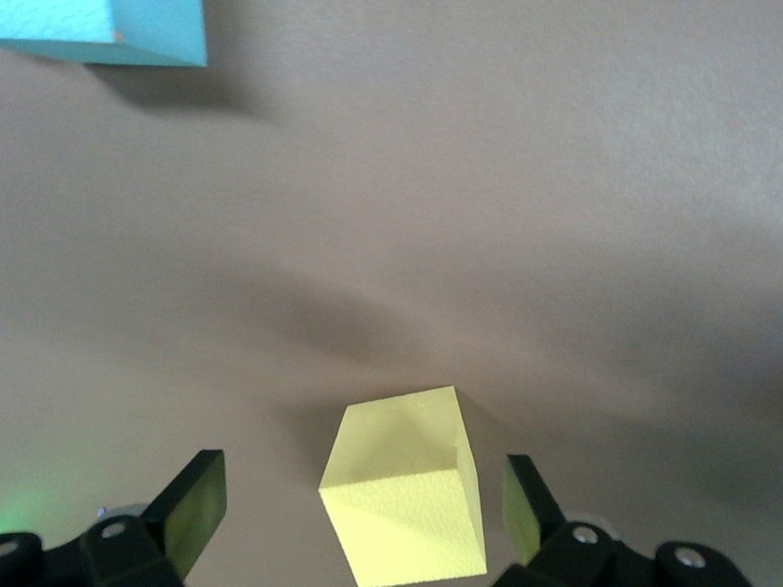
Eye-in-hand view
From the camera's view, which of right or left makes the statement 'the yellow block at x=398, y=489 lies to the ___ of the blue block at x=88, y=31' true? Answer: right
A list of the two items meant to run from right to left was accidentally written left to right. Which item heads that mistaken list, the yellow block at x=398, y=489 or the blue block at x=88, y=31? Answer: the blue block
